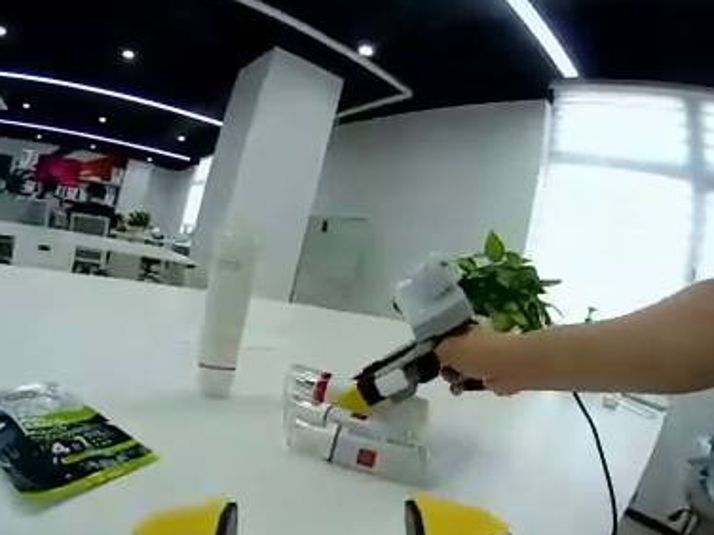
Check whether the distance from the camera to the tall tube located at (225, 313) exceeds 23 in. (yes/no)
no
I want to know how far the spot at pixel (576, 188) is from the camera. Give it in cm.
237.6 cm
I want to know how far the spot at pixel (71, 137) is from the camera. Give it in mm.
4548 mm
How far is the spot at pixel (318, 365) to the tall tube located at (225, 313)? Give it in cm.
26.8 cm
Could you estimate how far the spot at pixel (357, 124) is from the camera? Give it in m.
4.102 m
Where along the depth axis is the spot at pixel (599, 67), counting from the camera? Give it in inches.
85.6 in
